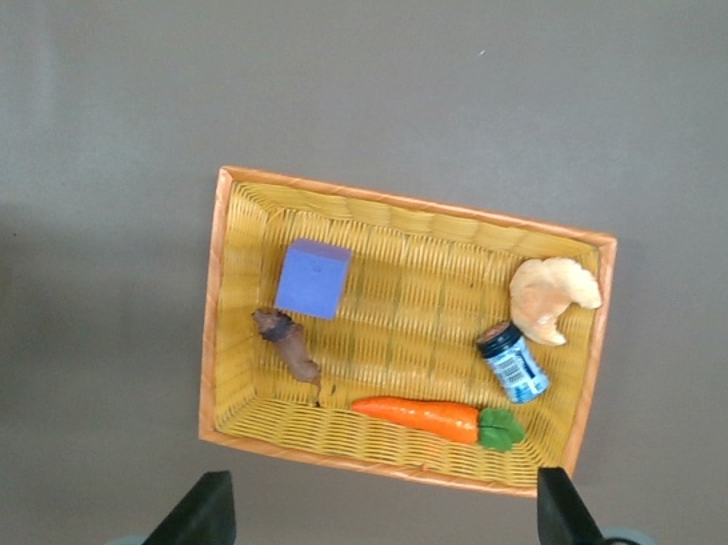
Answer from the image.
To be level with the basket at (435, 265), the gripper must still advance 40.7 centimetres.
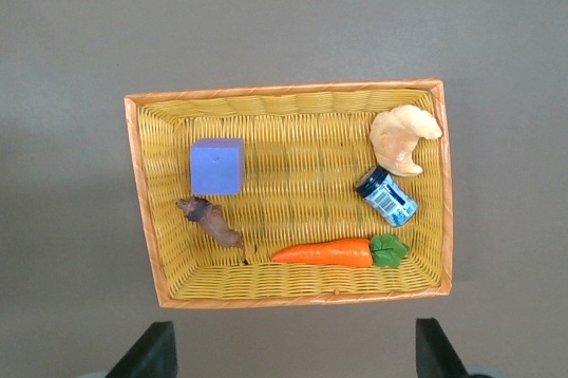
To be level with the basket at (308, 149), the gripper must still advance 41.3 centimetres.
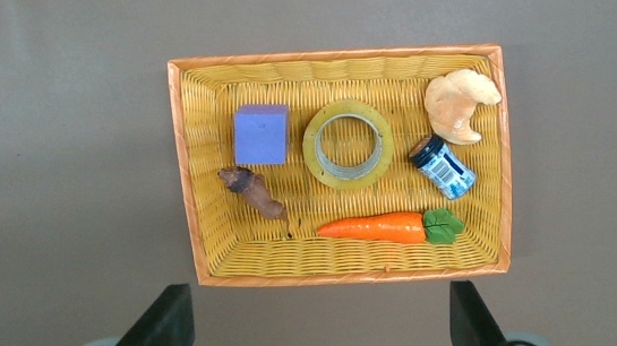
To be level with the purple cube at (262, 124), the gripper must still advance 35.7 centimetres.
